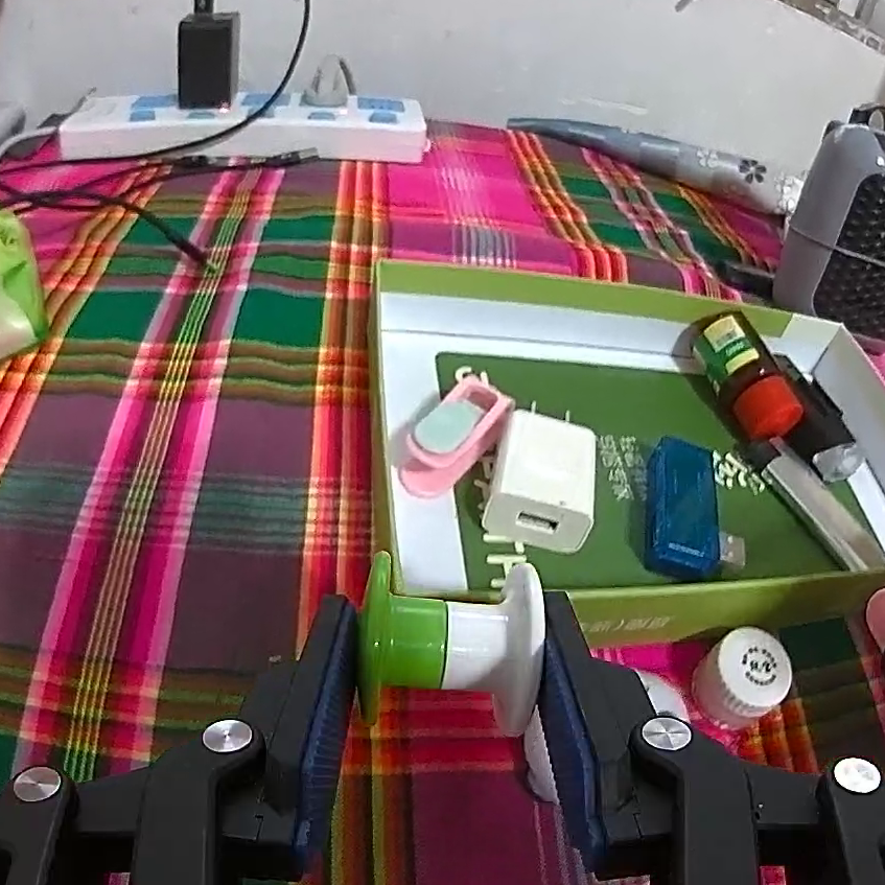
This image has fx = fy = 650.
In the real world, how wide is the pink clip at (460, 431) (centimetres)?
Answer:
2.2
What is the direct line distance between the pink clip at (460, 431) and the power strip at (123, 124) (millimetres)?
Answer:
332
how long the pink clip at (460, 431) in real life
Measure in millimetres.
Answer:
46
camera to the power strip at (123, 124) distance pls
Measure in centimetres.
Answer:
34.9
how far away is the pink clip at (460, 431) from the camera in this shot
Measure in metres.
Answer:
0.201
